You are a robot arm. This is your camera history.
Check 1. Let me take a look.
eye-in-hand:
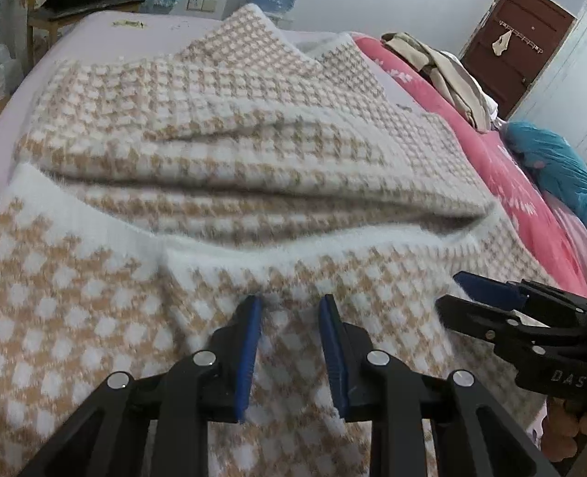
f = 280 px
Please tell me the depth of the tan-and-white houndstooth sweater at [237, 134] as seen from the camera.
165 millimeters
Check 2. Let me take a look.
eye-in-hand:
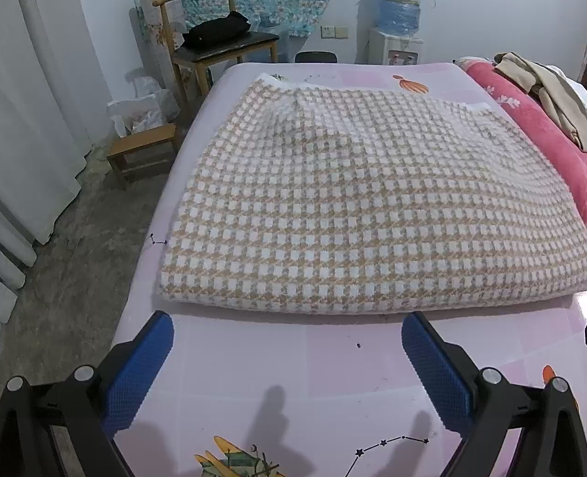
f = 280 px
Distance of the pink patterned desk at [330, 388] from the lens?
190 millimeters
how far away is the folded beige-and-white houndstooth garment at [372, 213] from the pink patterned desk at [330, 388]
142 millimeters
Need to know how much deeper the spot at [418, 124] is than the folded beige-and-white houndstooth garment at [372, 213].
45 millimeters
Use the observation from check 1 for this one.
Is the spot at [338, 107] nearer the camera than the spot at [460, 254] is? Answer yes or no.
no
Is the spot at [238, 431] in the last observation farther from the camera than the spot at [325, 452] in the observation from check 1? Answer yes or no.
yes
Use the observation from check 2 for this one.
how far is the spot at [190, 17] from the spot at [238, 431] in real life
1967 millimeters
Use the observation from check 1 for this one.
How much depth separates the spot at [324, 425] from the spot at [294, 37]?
268 millimeters
